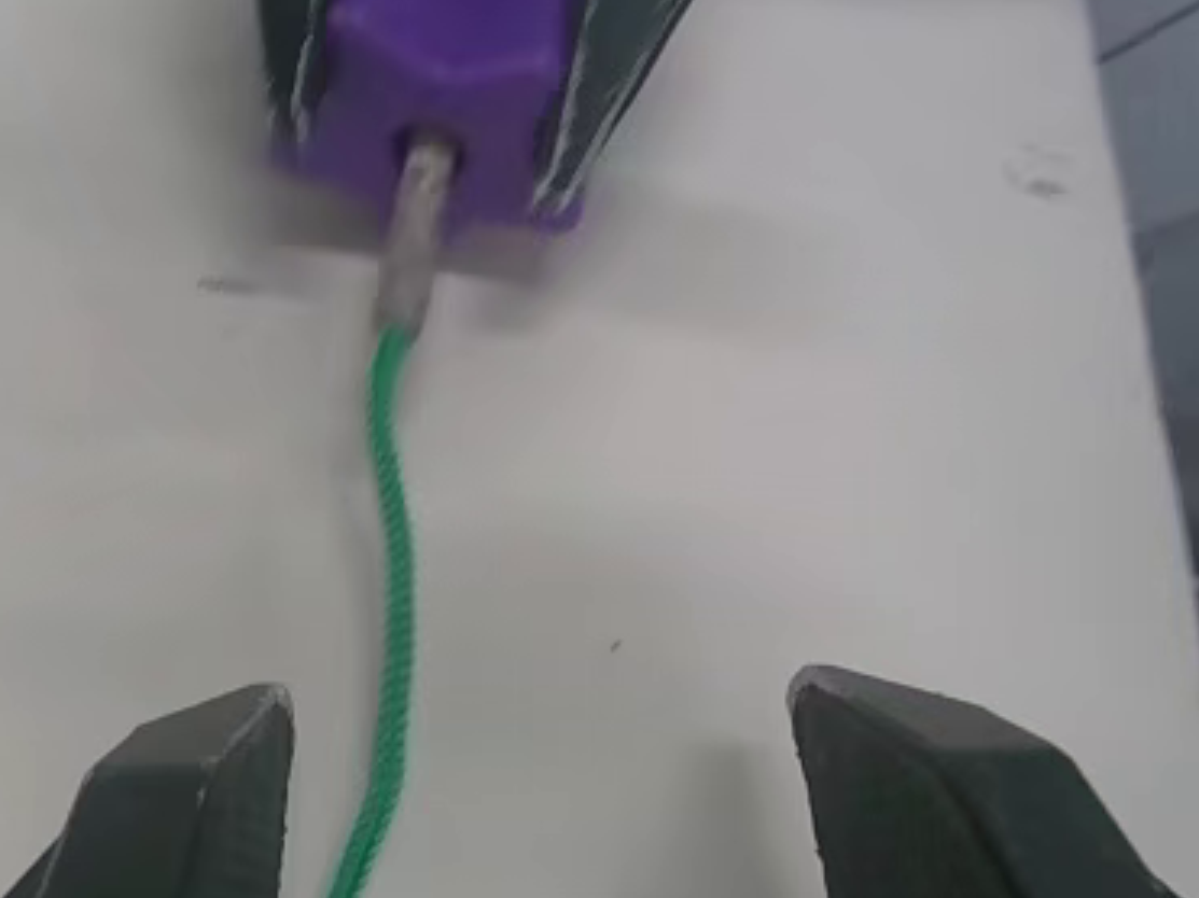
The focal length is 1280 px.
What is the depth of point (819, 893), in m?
0.109
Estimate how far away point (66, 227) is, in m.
0.137
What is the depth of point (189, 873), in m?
0.068
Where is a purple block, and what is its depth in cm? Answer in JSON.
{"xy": [454, 8], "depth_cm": 11.6}
